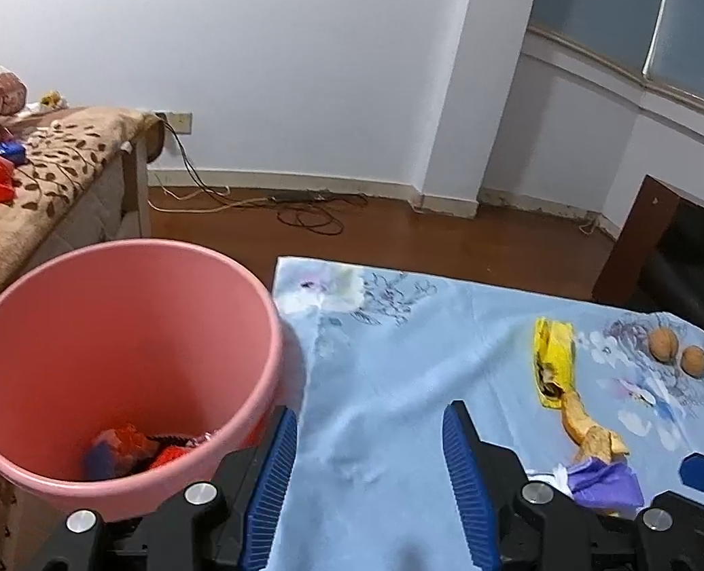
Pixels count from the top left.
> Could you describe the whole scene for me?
A gripper with blue ridged pads reaches over a table covered in a light blue floral cloth, with a pink bin holding some rubbish on the left. On the right side of the cloth lie a yellow wrapper, a banana peel, a crumpled purple item and two round brown objects that look like walnuts. Behind them are a reddish-brown floor with loose cables, pale walls and part of a bed with a spotted cover.
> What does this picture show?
It shows a gripper over a blue floral tablecloth with bits of rubbish on it, next to a pink bin in a room.
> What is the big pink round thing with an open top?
It is a pink plastic bin with some rubbish inside.
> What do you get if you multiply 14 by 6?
84
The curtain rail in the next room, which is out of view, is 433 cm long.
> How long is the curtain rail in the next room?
433 cm
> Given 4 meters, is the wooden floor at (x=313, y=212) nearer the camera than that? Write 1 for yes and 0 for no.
1
